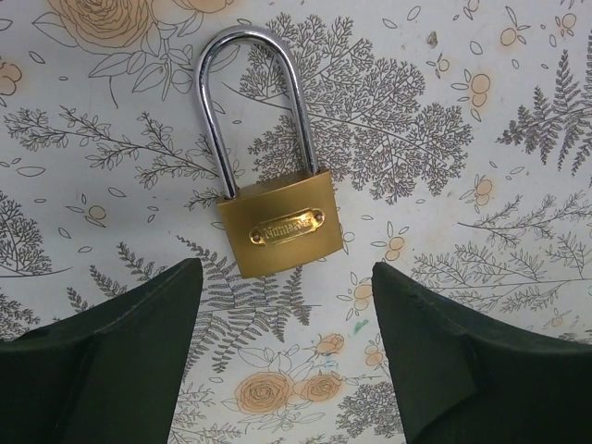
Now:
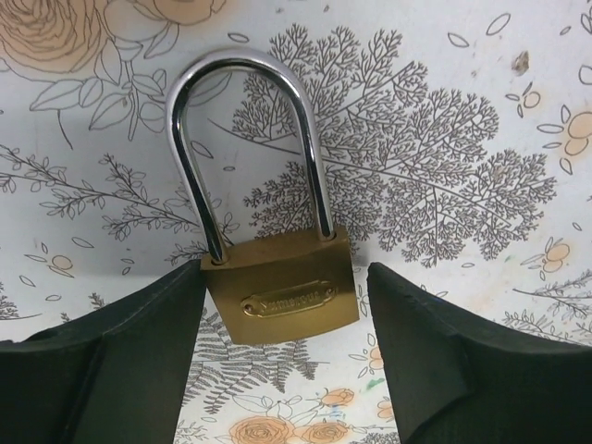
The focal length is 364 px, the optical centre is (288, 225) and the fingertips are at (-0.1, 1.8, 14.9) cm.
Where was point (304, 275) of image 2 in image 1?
[298, 203]
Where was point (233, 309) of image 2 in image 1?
[243, 238]
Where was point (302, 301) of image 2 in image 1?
[298, 226]
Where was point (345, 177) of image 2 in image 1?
[322, 127]
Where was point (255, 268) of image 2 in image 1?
[261, 199]
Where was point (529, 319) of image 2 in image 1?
[474, 251]
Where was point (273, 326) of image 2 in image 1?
[275, 252]
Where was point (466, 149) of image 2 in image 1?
[406, 103]
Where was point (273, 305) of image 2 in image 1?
[275, 232]
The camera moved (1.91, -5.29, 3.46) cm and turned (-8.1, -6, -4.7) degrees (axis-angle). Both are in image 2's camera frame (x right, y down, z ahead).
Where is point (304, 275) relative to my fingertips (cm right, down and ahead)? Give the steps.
In image 1: (298, 203)
Lens distortion: small
Corrected for the turn = (298, 203) rotated by (8.1, 6, 4.7) degrees = (341, 153)
Shift in y = 153 - 275 = -122 px
Pixels from centre = 153 - 225 = -72 px
Depth = (focal length × move down - pixels from centre × move ahead) / shift = (364 × (-5.29) - (-72) × 3.46) / (-122) = (-1925.56 - (-249.12)) / (-122) = -1676.44 / (-122) = 13.7 cm
Right of the camera = (x - centre x) × depth / focal length = (304 - 288) × 13.7 / 364 = 0.6 cm
Down from the camera = (y - centre y) × depth / focal length = (275 - 225) × 13.7 / 364 = 1.9 cm
From the fingertips = (right, down, depth) - fingertips = (0.6, 1.9, 13.7) - (-0.1, 1.8, 14.9) = (0.7, 0.1, -1.2) cm
Between the fingers? yes
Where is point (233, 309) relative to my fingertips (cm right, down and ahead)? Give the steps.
In image 1: (243, 238)
Lens distortion: small
Corrected for the turn = (243, 238) rotated by (8.1, 6, 4.7) degrees = (282, 184)
Shift in y = 184 - 309 = -125 px
Pixels from centre = 184 - 225 = -41 px
Depth = (focal length × move down - pixels from centre × move ahead) / shift = (364 × (-5.29) - (-41) × 3.46) / (-125) = (-1925.56 - (-141.86)) / (-125) = -1783.7 / (-125) = 14.3 cm
Right of the camera = (x - centre x) × depth / focal length = (233 - 288) × 14.3 / 364 = -2.2 cm
Down from the camera = (y - centre y) × depth / focal length = (309 - 225) × 14.3 / 364 = 3.3 cm
From the fingertips = (right, down, depth) - fingertips = (-2.2, 3.3, 14.3) - (-0.1, 1.8, 14.9) = (-2.1, 1.5, -0.6) cm
Between the fingers? maybe
